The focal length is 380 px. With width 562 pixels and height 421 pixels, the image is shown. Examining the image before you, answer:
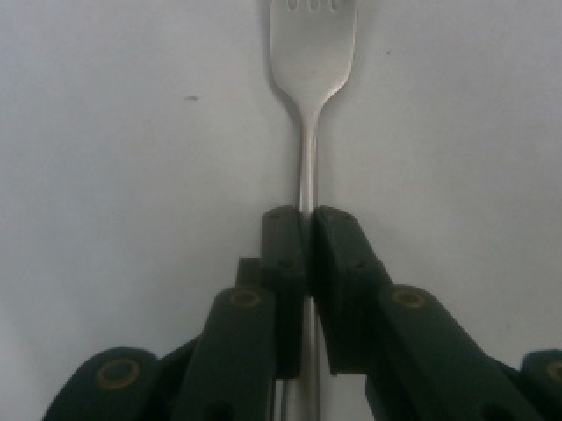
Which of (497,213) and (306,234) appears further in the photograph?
(497,213)

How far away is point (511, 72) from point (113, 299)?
0.137 metres

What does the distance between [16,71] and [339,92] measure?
9.6 centimetres

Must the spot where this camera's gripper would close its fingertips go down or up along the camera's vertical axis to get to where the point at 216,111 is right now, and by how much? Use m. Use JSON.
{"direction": "up", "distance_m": 0.036}

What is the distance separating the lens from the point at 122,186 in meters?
0.113

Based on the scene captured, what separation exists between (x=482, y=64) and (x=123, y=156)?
0.110 metres

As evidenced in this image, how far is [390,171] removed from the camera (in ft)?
0.374

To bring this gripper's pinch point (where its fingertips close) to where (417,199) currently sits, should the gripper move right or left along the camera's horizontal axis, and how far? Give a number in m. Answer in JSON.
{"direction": "right", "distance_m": 0.034}

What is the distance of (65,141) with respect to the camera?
0.370 feet

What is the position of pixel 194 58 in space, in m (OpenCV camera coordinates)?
(-0.026, -0.045, 0.113)

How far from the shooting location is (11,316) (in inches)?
4.45

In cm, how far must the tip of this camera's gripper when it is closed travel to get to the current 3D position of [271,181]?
1.8

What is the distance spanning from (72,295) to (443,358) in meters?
0.104

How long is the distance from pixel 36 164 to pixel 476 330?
142 millimetres

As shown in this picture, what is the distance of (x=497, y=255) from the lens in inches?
4.51

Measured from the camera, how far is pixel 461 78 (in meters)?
0.114

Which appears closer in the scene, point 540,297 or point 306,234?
point 306,234

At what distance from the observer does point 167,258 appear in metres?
0.113

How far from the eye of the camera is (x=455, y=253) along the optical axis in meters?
0.114

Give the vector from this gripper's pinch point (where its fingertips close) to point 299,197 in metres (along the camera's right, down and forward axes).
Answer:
(-0.001, -0.010, -0.010)

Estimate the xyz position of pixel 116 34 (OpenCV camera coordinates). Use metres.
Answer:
(-0.049, -0.053, 0.112)

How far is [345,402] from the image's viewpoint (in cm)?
10.8

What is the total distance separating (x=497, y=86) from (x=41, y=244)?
0.474 feet

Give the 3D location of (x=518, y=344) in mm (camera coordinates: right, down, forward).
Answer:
(71, 40, 115)
